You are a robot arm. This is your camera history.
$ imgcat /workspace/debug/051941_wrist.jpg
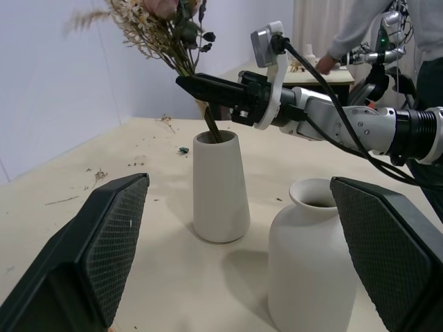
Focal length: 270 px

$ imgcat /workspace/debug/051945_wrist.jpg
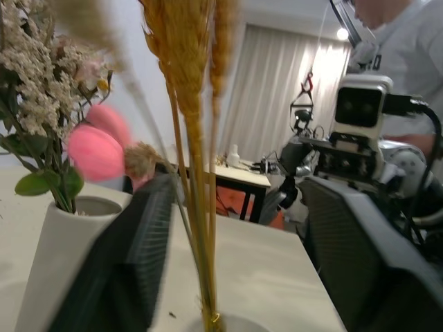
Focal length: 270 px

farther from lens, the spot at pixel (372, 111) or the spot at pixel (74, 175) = the spot at pixel (372, 111)
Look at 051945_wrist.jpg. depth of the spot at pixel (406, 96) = 23.8 centimeters
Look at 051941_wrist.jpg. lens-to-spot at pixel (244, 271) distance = 31.3 centimeters
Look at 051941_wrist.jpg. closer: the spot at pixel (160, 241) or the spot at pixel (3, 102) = the spot at pixel (160, 241)
